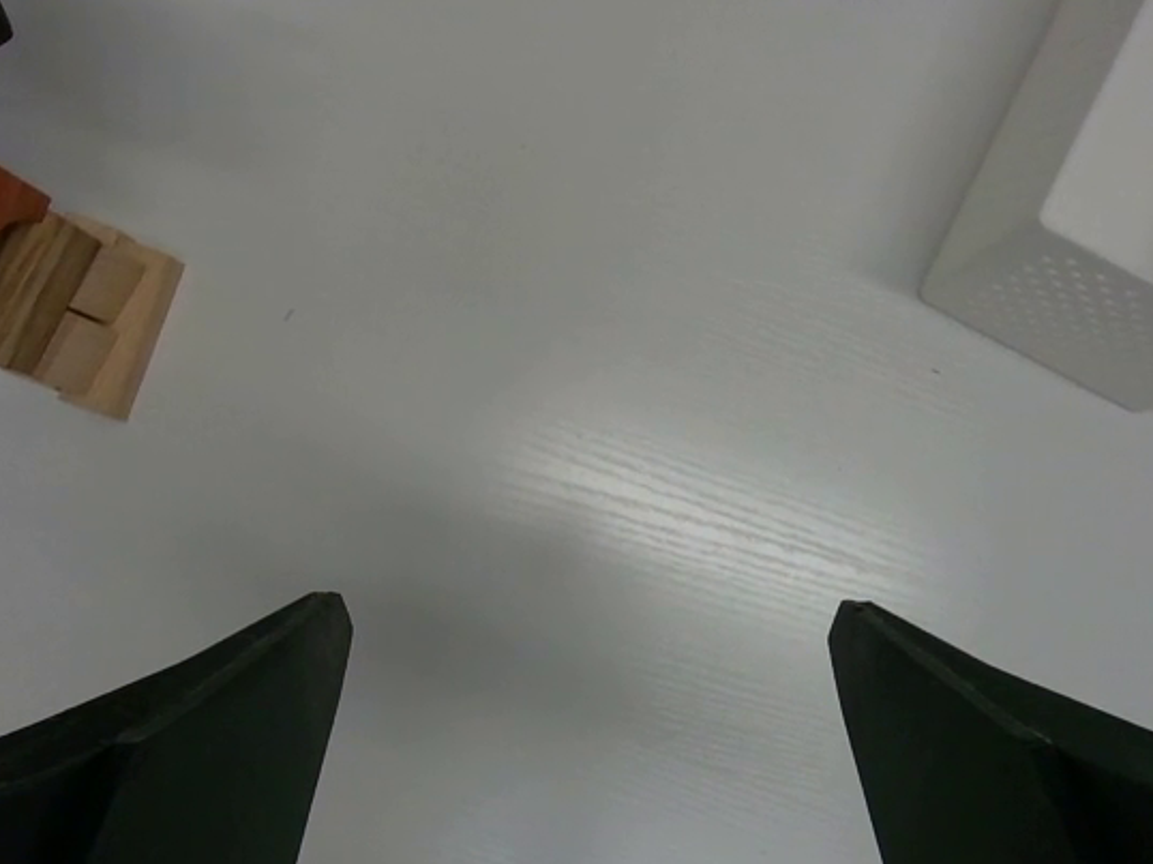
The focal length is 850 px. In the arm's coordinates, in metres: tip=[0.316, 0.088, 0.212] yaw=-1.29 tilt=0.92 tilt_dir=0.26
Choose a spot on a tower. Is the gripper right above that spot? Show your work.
Tower: pixel (65, 305)
Spot straight below the gripper: (577, 581)
Gap right in the image ~ -0.197 m
Gap up in the image ~ 0.109 m
Image right, in the arm's axes = (cos(yaw), sin(yaw)) = (cos(-1.29), sin(-1.29)) = (0.277, -0.961)
Image up, in the arm's axes = (-sin(yaw), cos(yaw)) = (0.961, 0.277)
Move = gap right * image right + gap up * image up = -0.197 * (0.277, -0.961) + 0.109 * (0.961, 0.277) = (0.050, 0.220) m
Target = tip + move = (0.316, 0.088) + (0.050, 0.220) = (0.366, 0.308) m
Distance to move = sqrt(0.050**2 + 0.220**2) = 0.226 m
Lined up (within 0.02 m)? 0.226 >= 0.02, so no
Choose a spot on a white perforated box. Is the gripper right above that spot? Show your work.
White perforated box: pixel (1130, 174)
Spot straight below the gripper: (577, 581)
Gap right in the image ~ 0.259 m
Gap up in the image ~ 0.186 m
Image right, in the arm's axes = (cos(yaw), sin(yaw)) = (cos(-1.29), sin(-1.29)) = (0.277, -0.961)
Image up, in the arm's axes = (-sin(yaw), cos(yaw)) = (0.961, 0.277)
Move = gap right * image right + gap up * image up = 0.259 * (0.277, -0.961) + 0.186 * (0.961, 0.277) = (0.250, -0.197) m
Target = tip + move = (0.316, 0.088) + (0.250, -0.197) = (0.566, -0.109) m
Distance to move = sqrt(0.250**2 + (-0.197)**2) = 0.318 m
Lined up (within 0.02 m)? 0.318 >= 0.02, so no
